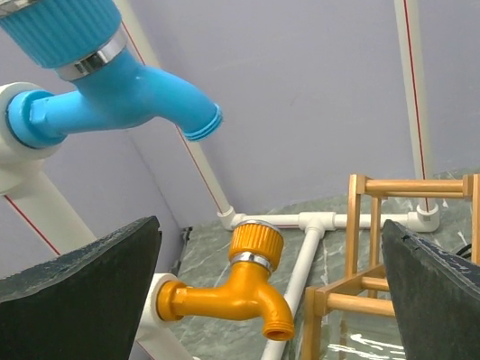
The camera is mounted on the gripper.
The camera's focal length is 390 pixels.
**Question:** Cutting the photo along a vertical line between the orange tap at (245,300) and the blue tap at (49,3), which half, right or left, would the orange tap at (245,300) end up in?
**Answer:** right

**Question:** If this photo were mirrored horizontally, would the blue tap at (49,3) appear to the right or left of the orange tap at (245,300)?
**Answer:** right

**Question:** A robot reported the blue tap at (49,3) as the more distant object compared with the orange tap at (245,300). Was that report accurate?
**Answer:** no

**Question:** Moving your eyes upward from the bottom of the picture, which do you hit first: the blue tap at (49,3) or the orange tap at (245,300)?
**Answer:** the orange tap

